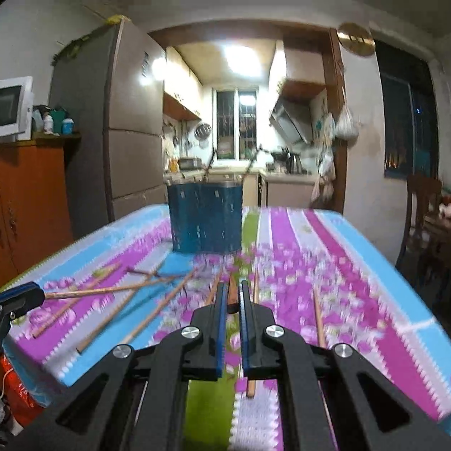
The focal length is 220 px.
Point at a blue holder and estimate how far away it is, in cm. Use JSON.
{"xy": [204, 210], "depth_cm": 40.8}
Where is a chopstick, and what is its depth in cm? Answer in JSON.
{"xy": [87, 341], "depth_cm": 19.5}
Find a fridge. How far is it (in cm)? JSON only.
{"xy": [107, 84], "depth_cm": 75.0}
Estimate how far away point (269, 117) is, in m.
3.170
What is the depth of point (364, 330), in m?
0.222
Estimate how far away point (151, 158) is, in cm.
124.9
